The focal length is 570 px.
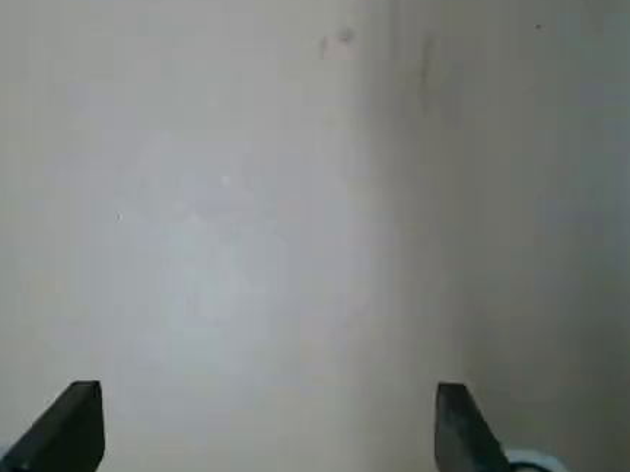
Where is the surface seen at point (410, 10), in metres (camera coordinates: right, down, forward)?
(0.092, -0.218, 0.536)

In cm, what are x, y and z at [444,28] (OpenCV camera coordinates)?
(12.5, -20.2, 54.0)

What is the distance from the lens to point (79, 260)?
58.2 centimetres

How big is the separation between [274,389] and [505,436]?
25.2cm

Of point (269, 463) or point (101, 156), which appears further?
point (269, 463)

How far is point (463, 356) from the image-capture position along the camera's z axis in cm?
60.3

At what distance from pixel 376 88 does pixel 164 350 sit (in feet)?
1.15

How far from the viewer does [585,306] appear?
23.39 inches

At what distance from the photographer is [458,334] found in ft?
1.96

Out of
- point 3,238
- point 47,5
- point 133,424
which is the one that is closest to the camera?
point 47,5

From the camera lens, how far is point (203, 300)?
0.59 m

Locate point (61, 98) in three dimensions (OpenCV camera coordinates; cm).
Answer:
(-25.2, -13.7, 54.9)

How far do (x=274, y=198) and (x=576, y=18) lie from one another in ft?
1.12

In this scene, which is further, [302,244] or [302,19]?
[302,244]

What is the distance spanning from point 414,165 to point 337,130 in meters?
0.09

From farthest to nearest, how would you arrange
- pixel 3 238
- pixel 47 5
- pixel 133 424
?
pixel 133 424 > pixel 3 238 > pixel 47 5

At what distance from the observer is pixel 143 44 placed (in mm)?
540

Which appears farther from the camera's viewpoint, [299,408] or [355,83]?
[299,408]

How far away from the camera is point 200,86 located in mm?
549

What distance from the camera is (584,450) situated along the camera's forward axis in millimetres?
624

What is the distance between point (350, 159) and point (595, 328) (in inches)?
12.27

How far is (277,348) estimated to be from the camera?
600mm

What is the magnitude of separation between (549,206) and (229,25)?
1.199 feet
